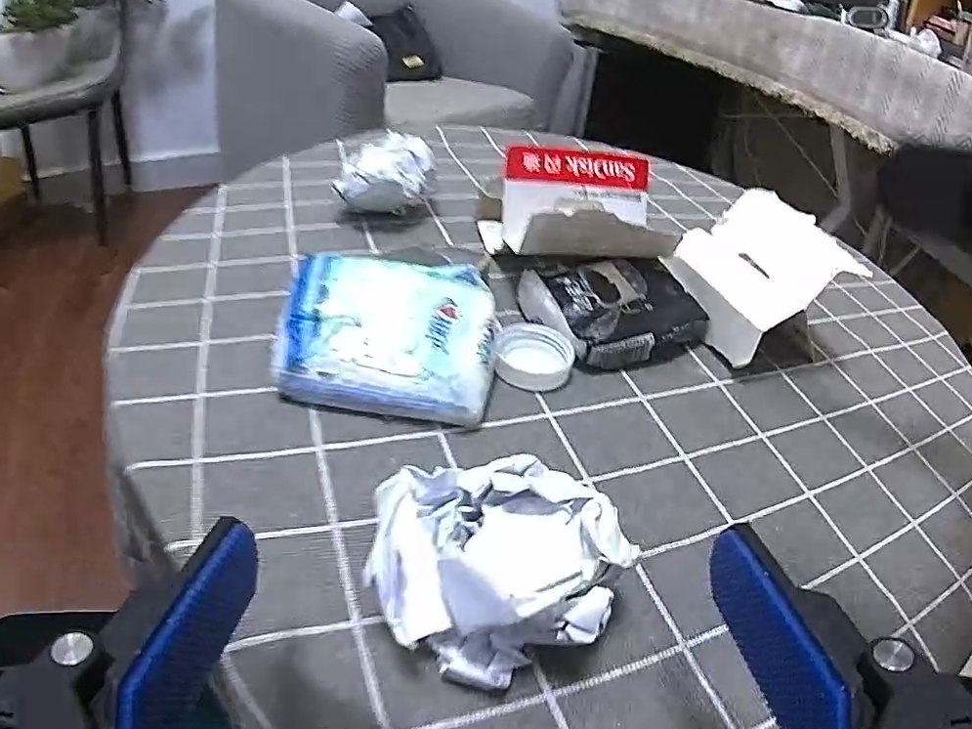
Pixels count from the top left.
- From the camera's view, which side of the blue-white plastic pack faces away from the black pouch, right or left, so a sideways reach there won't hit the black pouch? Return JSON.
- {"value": "left"}
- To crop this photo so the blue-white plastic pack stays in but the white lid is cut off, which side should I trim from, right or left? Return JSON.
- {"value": "right"}
